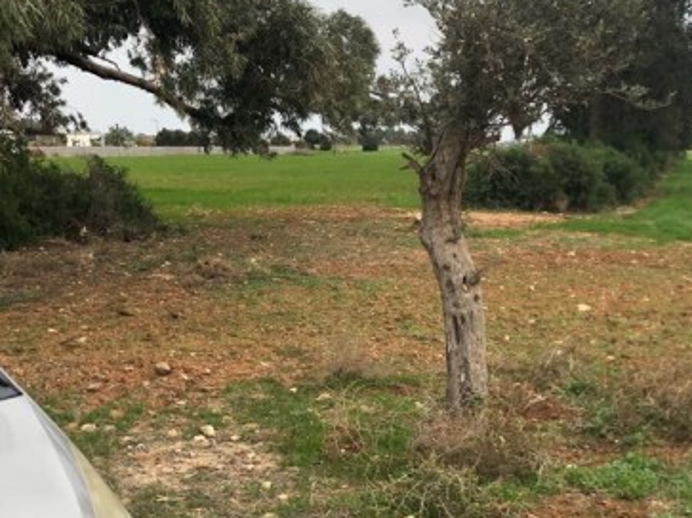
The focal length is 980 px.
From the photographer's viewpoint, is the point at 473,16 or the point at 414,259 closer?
the point at 473,16

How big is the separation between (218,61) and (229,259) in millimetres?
3001

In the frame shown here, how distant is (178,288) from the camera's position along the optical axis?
12518 mm

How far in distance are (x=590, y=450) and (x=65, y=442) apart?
3.71 m

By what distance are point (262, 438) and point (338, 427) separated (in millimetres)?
558

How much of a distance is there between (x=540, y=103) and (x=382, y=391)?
2.67 m

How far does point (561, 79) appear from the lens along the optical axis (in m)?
5.73

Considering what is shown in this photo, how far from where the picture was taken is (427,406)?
21.1ft

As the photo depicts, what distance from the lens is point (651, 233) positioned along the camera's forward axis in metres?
22.7

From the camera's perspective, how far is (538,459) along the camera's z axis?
5.53 meters

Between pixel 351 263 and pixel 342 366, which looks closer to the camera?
pixel 342 366

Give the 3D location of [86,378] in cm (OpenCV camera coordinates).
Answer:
(-200, 93, 781)

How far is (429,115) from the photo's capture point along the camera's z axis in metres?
6.05

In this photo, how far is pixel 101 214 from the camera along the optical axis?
18.5 meters

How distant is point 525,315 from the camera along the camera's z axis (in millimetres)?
10896

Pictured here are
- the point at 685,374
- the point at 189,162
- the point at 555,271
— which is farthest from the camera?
the point at 189,162

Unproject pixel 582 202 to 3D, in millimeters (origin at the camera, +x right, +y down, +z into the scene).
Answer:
(7154, -1711, 29194)

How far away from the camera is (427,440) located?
5465mm

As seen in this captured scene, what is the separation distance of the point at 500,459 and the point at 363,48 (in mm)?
15915

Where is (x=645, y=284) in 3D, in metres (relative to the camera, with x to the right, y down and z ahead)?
(4.29, 0.37, 13.72)

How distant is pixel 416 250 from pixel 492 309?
6.53 metres

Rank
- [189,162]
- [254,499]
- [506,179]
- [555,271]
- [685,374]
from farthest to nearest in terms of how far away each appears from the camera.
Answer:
[189,162] > [506,179] > [555,271] > [685,374] > [254,499]
